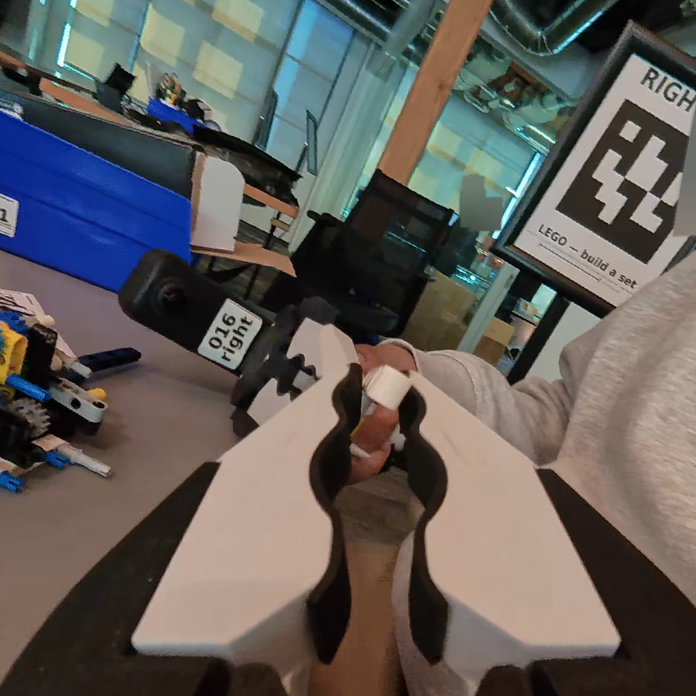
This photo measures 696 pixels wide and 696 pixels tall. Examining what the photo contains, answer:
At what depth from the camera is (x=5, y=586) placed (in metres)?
0.160

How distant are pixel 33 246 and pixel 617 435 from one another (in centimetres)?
46.4

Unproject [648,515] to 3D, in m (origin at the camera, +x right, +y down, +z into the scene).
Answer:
(0.134, 0.076, 0.196)

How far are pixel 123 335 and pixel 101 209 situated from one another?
114 millimetres

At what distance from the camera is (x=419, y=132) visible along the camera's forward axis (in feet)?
9.043

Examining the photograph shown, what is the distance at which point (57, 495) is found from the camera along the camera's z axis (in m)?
0.208

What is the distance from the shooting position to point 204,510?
8.3 cm

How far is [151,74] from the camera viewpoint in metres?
2.419

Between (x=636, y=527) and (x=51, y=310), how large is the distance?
1.298ft

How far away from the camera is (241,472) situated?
0.092 m

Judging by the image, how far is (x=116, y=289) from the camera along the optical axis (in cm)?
46.2

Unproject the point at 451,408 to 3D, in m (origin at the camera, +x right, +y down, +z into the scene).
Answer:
(0.024, 0.015, 0.111)

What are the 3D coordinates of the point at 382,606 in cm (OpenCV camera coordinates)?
(1.7, 12.9, 22.1)

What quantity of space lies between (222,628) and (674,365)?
27.1 cm

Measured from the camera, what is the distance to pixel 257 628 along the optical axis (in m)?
0.062

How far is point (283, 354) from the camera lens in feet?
0.961
